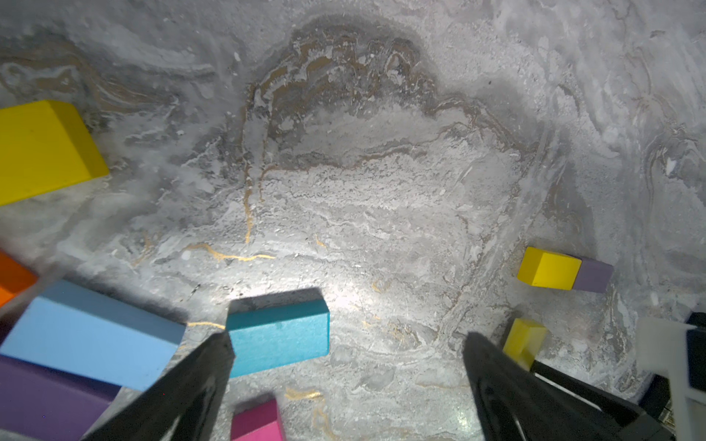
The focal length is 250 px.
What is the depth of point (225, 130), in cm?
12.7
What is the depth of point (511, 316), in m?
0.237
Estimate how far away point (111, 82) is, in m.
0.108
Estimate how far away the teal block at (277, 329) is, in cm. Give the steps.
Actual size: about 3.3 cm
Edge pixels: (274, 308), (283, 365)
Apparent size = sqrt((283 - 274)^2 + (365 - 308)^2) = 58 px
Distance from the camera = focal length * actual size / apparent size = 250 * 3.3 / 58 = 14.2 cm
